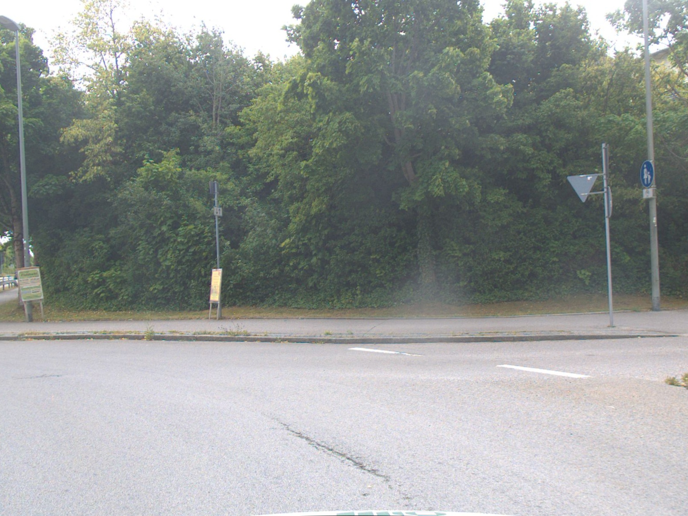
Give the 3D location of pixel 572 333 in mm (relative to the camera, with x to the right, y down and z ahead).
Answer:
(4173, 1310, 12619)

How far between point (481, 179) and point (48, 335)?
11.1 m

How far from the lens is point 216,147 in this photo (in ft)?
69.8

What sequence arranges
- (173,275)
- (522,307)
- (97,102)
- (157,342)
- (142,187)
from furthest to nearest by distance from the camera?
(97,102) → (142,187) → (173,275) → (522,307) → (157,342)

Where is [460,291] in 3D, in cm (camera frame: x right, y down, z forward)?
(298, 81, 1776)

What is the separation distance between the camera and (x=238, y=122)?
911 inches

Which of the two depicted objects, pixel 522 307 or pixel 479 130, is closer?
pixel 522 307

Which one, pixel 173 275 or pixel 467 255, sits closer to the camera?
pixel 467 255

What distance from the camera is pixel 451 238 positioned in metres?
17.6

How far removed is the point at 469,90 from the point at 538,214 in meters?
3.61

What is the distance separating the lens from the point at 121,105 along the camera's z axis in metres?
24.0

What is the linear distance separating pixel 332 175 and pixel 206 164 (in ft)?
17.3

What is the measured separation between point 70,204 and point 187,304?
7.01 meters

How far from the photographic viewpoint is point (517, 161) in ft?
61.3

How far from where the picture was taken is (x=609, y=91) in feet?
61.4

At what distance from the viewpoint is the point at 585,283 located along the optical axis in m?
18.2

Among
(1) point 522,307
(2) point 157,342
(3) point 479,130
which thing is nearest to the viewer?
(2) point 157,342

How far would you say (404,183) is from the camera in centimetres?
1875

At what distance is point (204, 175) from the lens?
20.4 metres

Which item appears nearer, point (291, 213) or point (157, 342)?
point (157, 342)

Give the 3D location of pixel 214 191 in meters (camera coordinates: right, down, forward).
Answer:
(-4.04, -1.98, 21.68)

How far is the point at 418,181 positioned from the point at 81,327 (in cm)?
912

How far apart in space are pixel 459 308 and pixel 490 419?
35.5 ft
